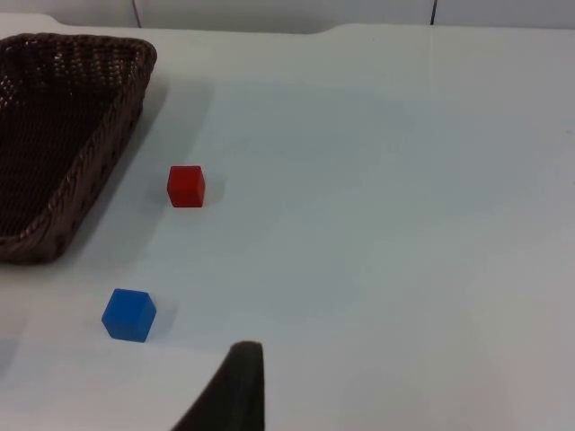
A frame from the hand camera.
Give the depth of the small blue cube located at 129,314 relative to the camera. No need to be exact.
42 centimetres
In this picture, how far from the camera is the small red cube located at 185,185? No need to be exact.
52 centimetres
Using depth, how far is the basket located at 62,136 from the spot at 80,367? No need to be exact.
28 centimetres
